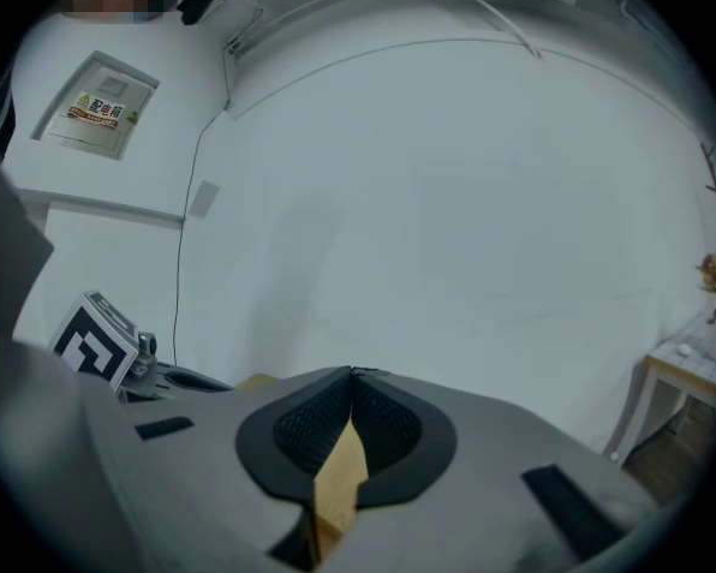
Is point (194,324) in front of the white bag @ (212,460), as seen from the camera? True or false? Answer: I can't tell, because I don't see any white bag.
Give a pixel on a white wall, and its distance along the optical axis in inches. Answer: (446,214), 17 inches
